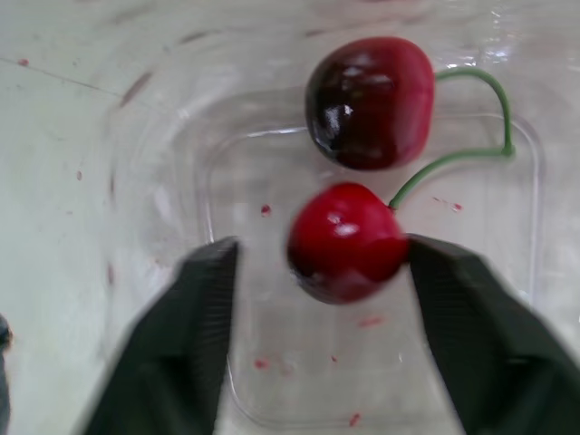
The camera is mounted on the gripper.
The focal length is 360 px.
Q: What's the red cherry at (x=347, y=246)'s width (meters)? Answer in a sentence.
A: Measured across, the red cherry at (x=347, y=246) comes to 0.03 m.
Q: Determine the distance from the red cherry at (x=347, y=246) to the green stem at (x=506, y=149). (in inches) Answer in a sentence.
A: The estimated distance from the green stem at (x=506, y=149) to the red cherry at (x=347, y=246) is 2 in.
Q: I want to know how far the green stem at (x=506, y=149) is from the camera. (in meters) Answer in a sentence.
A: Seen from the camera, the green stem at (x=506, y=149) lies at a depth of 0.10 m.
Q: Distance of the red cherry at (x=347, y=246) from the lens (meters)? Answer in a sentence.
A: The distance from the camera to the red cherry at (x=347, y=246) is 0.09 m.
